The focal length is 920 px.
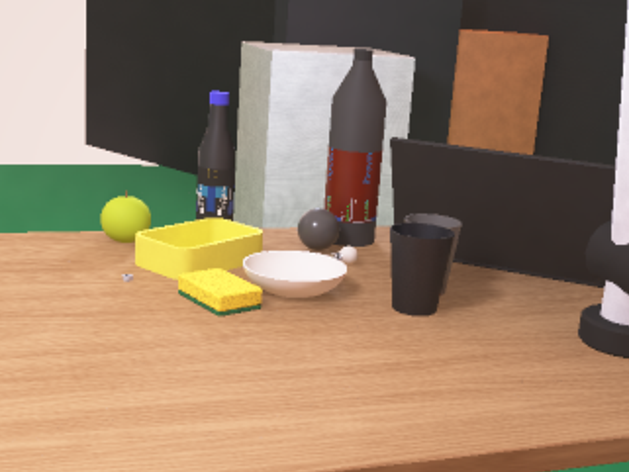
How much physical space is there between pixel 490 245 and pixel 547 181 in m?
0.152

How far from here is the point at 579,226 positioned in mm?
1308

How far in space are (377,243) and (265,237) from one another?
0.184 metres

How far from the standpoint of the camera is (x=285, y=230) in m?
1.558

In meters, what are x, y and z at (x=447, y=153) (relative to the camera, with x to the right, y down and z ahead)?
(0.193, -0.119, 1.320)

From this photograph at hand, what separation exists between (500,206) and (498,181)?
0.146ft

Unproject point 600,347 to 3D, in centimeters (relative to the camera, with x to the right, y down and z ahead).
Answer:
(34.3, 13.4, 109.4)

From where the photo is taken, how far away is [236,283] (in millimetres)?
1173

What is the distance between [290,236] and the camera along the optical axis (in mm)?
1523

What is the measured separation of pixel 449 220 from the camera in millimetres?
1286

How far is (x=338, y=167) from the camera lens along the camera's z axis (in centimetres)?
146.0

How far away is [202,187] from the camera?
4.759 ft

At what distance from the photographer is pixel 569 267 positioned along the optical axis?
1358 millimetres
